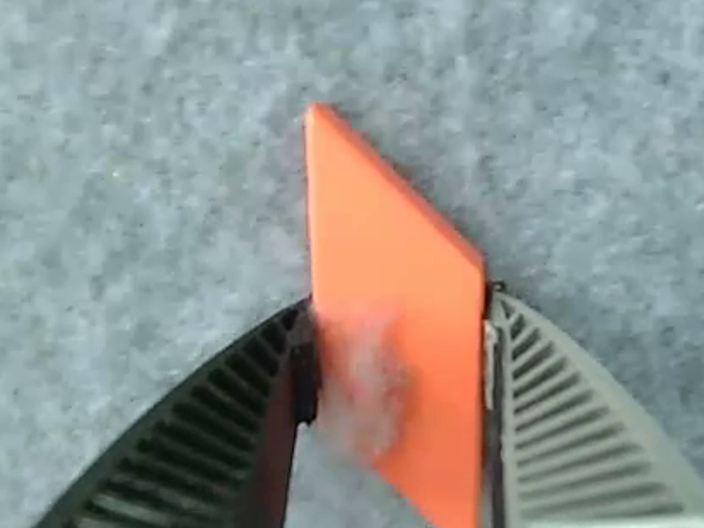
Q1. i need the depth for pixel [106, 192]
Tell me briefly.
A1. About 11.9 cm.

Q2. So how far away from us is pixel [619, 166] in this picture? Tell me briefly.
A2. Estimated at 11.3 cm.

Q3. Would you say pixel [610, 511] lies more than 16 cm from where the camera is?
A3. no

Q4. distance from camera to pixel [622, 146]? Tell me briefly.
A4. Around 11.2 cm.

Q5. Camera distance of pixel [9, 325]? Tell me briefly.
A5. Depth: 12.8 cm.

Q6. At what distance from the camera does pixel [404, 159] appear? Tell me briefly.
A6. Maybe 11.5 cm.

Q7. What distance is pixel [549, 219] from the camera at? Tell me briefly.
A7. I'd estimate 11.7 cm.

